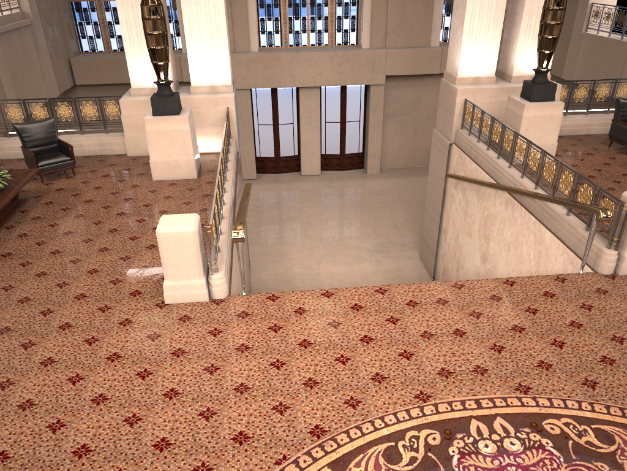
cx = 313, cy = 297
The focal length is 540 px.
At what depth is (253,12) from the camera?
1488cm

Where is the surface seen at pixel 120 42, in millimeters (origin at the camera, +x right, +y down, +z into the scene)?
(-5529, -7302, 15441)

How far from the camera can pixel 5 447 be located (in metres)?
3.92

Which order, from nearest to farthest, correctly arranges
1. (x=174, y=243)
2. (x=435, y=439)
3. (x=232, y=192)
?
1. (x=435, y=439)
2. (x=174, y=243)
3. (x=232, y=192)

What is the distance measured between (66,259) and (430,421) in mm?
4640

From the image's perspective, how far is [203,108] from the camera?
935 centimetres

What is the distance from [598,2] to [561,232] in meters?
10.7

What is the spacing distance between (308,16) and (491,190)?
32.8 feet

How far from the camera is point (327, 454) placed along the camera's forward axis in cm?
383

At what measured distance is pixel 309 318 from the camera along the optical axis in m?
5.26

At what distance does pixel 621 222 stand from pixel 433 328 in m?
2.56

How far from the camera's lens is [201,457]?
381 centimetres

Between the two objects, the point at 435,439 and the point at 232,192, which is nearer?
the point at 435,439

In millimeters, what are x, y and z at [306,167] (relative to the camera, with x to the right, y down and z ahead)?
(-224, -4120, 17152)

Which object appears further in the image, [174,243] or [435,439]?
[174,243]

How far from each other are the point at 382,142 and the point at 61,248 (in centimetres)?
1282

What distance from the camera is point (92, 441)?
3.95 m

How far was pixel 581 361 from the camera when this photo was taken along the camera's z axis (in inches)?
183

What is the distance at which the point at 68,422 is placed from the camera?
4116mm

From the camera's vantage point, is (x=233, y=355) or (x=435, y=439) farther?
(x=233, y=355)

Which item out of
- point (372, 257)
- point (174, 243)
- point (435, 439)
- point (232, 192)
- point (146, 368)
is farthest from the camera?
point (372, 257)

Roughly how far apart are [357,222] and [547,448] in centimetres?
1087

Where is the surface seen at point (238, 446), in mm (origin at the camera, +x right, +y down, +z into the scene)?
(-541, 1075, 3892)
